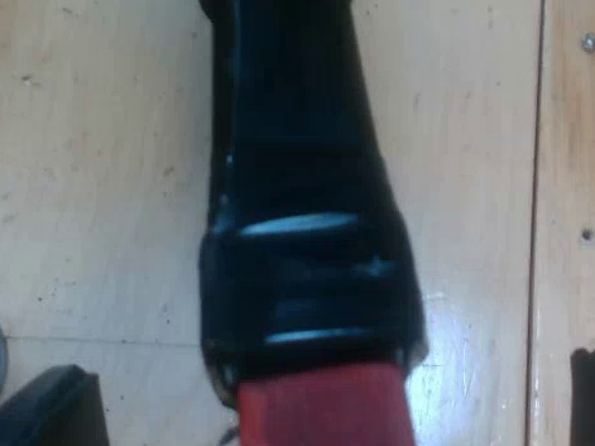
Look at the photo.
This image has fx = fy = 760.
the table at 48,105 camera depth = 11in.
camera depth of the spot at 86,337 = 10in.
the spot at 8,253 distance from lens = 10in.
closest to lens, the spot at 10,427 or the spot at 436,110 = The spot at 10,427.
